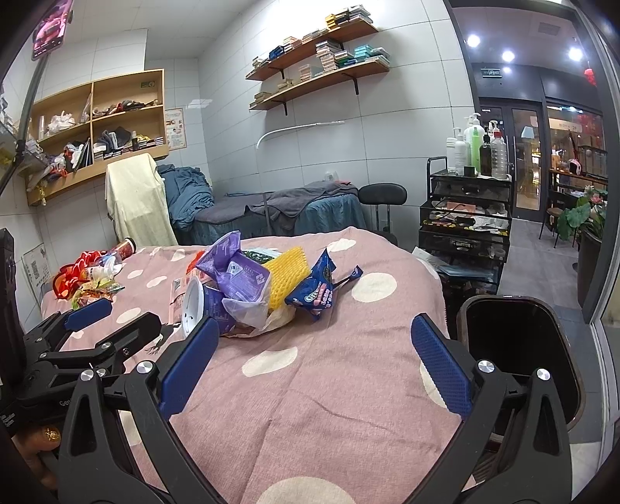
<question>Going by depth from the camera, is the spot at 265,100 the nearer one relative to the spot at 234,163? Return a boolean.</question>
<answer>true</answer>
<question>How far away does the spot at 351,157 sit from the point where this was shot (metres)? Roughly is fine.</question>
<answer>about 1.5 m</answer>
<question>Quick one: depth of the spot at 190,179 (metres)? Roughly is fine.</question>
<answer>about 2.4 m</answer>
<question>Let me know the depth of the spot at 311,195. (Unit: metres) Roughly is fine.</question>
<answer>about 1.2 m</answer>
